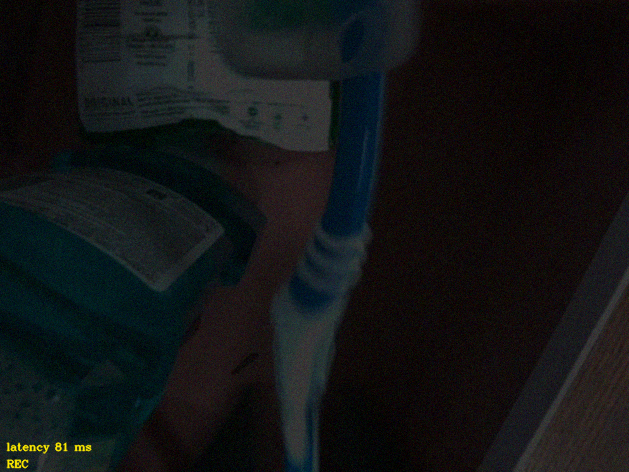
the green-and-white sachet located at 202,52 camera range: 15.3 cm.
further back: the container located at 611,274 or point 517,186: Point 517,186.
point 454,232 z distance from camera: 19.3 cm.
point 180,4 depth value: 14.2 cm.
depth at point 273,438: 22.5 cm.
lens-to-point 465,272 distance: 19.7 cm.
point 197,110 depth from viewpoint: 16.5 cm.
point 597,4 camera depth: 11.7 cm.
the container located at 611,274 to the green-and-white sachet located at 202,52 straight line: 12.5 cm.
